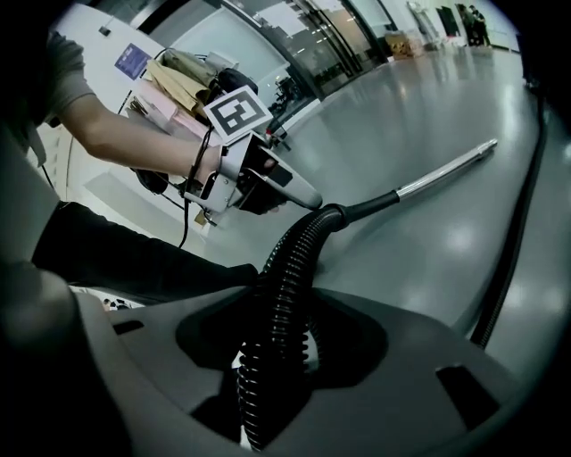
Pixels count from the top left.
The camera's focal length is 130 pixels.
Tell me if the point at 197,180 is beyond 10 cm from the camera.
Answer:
yes
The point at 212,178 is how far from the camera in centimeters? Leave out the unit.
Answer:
16.2
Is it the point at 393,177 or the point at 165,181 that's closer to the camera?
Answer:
point at 393,177
